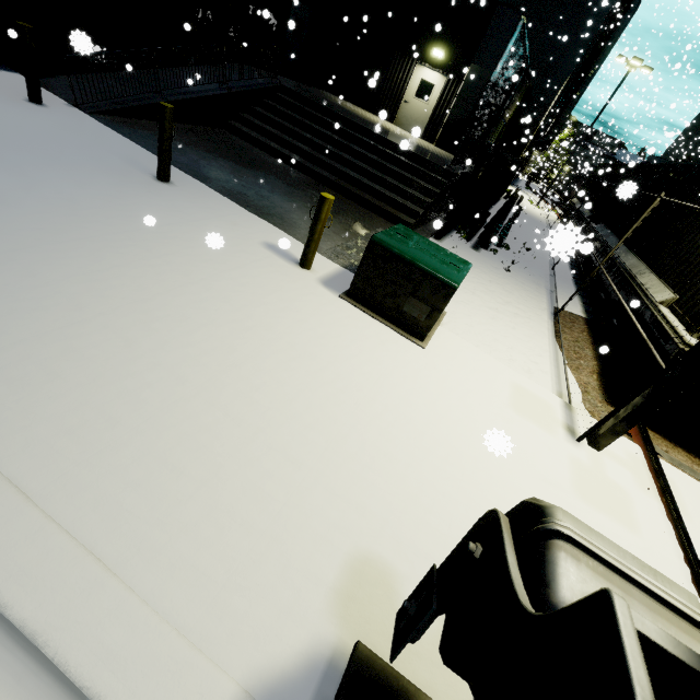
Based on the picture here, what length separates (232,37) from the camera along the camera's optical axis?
13.1 metres

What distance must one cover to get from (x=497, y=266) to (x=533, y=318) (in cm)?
295

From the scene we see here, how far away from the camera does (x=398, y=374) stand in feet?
14.4

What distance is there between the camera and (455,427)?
4.04 meters

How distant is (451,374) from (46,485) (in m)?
4.25

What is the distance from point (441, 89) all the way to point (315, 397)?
17217 millimetres

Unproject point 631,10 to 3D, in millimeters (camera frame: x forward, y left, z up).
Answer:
(29672, -23877, 28791)

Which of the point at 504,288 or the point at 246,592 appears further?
the point at 504,288

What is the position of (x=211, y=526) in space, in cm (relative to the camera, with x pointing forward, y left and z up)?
(233, 92, -118)

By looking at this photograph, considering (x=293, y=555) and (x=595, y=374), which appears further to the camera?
(x=595, y=374)

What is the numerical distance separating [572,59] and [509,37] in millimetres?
16369

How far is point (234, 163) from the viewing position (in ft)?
27.8

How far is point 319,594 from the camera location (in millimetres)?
2275

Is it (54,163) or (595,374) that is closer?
(54,163)

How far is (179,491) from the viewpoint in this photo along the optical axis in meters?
2.43

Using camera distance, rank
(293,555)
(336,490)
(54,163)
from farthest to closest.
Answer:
(54,163), (336,490), (293,555)

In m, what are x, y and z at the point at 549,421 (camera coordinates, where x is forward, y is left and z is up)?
(4.84, -2.76, -0.99)

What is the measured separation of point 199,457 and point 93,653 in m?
1.17

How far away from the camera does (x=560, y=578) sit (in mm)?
1053

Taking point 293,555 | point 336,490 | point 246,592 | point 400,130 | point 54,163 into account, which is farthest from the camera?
point 400,130

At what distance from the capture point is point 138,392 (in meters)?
2.89

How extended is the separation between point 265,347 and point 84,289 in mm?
1857

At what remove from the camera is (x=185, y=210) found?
5586 mm
